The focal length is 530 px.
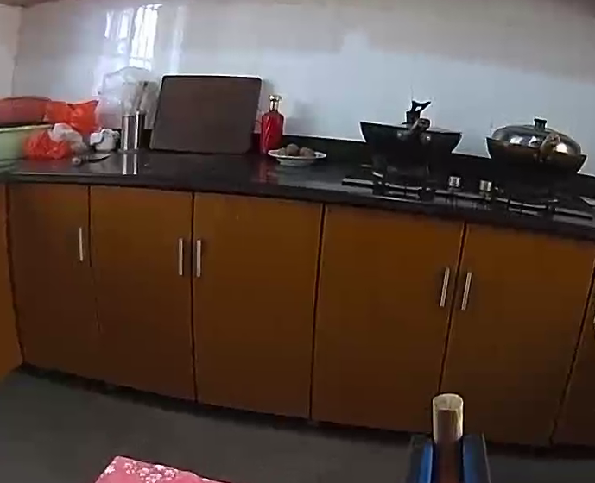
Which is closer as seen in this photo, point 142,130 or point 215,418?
point 215,418

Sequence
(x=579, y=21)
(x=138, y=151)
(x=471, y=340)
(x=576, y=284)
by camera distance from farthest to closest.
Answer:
(x=138, y=151)
(x=579, y=21)
(x=471, y=340)
(x=576, y=284)

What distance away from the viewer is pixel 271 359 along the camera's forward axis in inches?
58.98

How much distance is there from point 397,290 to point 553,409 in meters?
0.578

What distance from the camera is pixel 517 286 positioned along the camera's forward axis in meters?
1.286

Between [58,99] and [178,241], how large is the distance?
1161mm

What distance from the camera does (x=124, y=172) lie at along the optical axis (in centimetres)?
153.9

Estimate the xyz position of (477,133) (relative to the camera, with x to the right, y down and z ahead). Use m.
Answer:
(0.603, -0.386, 1.744)

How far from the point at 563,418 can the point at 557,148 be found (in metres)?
0.797

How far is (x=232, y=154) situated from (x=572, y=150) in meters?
1.127

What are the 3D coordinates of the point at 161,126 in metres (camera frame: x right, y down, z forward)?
(-0.521, -0.431, 1.927)

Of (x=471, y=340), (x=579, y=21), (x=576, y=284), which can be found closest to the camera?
(x=576, y=284)

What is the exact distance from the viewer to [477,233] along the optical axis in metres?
1.283

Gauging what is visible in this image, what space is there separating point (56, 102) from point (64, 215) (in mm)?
664

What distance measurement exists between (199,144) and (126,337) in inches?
28.25

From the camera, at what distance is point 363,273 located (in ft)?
4.511

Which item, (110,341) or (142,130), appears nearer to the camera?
(110,341)

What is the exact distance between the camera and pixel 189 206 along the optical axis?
1.448m

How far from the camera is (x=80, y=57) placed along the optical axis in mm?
2062

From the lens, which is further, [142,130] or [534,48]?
[142,130]

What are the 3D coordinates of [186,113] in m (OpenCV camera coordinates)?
(-0.425, -0.469, 1.905)

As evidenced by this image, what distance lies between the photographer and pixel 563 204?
1.464m

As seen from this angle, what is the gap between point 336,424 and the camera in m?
1.564
